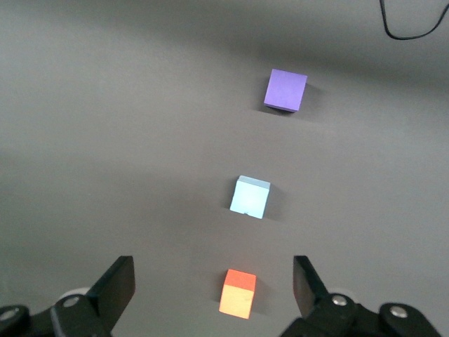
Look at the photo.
### Width across the purple block at (285, 88), please. Report lengths in cm.
6.1

### Hey, how wide's the orange block at (239, 288)? Report lengths in cm.
6.1

### The orange block at (239, 288) from the cube at (251, 191), distance? Report lengths in cm.
20.3

